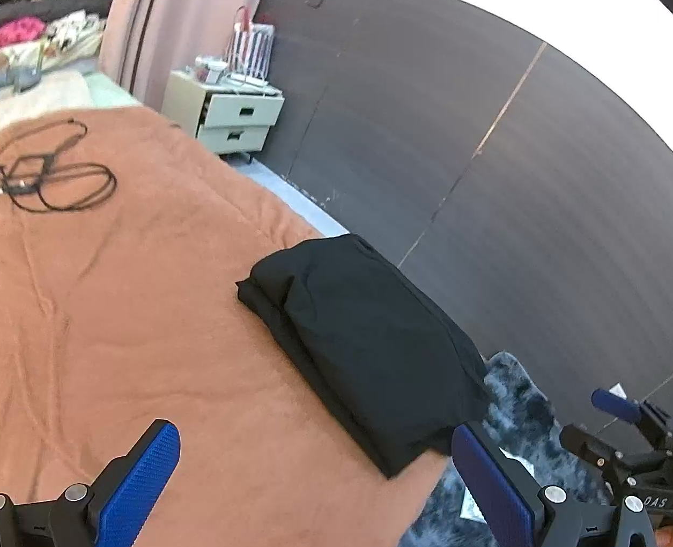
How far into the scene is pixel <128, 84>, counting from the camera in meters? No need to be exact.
~1.03 meters
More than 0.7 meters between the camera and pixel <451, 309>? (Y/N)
Y
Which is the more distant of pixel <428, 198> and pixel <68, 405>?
pixel <428, 198>
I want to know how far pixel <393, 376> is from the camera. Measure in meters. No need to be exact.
~0.33 meters
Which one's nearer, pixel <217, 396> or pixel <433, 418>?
pixel <217, 396>
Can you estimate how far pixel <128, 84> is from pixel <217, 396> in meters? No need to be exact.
~1.42 meters
